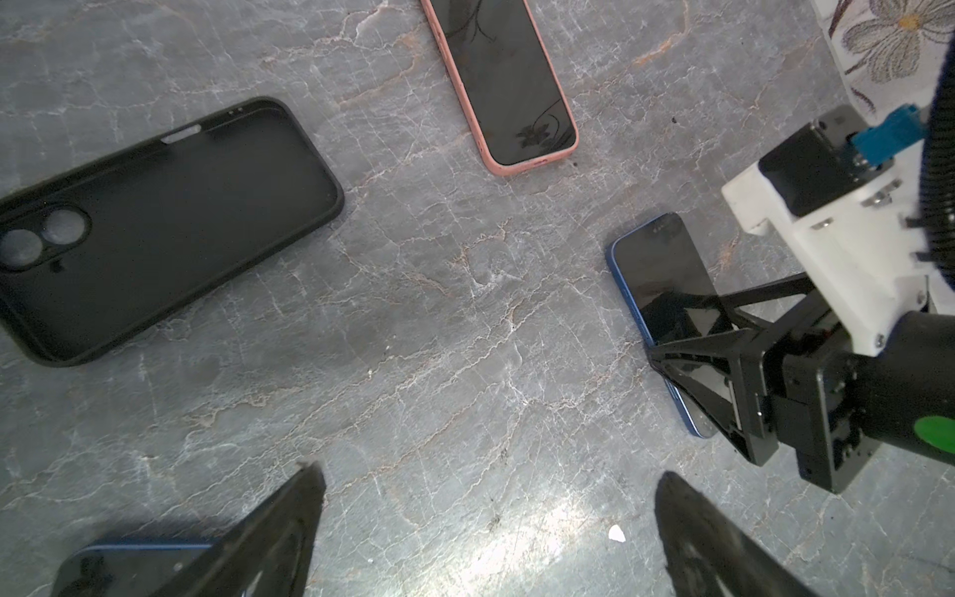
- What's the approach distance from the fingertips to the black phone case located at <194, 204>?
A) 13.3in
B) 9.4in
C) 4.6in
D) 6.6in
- C
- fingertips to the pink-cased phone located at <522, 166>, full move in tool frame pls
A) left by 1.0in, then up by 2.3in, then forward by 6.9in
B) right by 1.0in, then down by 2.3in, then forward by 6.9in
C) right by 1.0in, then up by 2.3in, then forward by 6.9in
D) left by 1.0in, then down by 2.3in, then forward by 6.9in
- C
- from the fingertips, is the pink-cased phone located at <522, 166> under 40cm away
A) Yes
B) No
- A
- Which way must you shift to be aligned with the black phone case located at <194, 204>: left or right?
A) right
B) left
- B
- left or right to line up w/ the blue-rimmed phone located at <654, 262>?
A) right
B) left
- A
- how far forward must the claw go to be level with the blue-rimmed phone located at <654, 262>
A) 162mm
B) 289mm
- A
